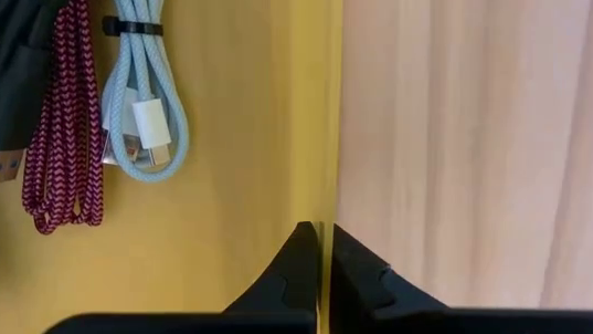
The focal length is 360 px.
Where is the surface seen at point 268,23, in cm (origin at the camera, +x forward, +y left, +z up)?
(13.4, 1.0, 5.3)

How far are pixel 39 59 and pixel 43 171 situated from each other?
0.042 meters

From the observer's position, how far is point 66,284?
5.97 inches

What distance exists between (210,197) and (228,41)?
6.2 centimetres

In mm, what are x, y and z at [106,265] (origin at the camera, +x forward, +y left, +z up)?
(151, 83, -43)

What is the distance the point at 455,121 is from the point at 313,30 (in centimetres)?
6.9

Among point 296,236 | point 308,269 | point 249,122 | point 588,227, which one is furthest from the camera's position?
point 588,227

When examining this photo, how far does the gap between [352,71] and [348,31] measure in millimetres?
15

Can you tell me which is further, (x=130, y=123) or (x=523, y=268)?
(x=523, y=268)

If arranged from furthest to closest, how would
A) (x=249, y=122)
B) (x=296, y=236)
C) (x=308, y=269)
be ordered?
(x=249, y=122)
(x=296, y=236)
(x=308, y=269)

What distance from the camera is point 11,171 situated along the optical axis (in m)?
0.116

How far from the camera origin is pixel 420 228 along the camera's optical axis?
0.160 m

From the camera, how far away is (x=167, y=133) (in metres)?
0.130

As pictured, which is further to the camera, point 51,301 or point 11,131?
point 51,301

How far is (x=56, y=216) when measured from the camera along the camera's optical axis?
5.19 inches

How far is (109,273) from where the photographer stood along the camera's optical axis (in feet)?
0.501

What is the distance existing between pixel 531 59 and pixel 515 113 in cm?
2.2

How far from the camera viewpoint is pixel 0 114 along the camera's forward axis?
4.23 inches

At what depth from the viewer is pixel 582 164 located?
0.158 meters

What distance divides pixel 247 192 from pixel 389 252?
2.75 inches

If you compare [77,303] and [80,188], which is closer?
[80,188]

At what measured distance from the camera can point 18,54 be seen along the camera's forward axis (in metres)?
0.106

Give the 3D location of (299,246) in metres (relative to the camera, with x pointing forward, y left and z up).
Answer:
(0.086, -0.001, -0.019)
